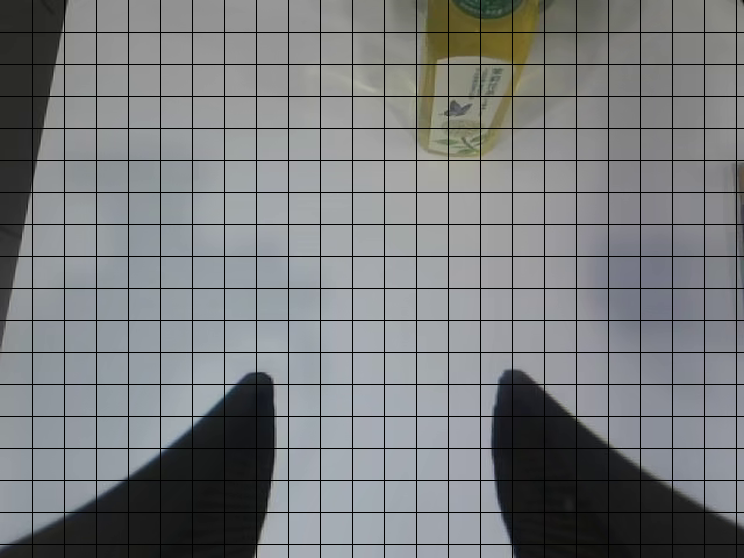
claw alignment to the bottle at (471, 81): 0.054 metres to the right, 0.050 metres up.
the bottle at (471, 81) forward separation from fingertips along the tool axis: 0.249 metres.
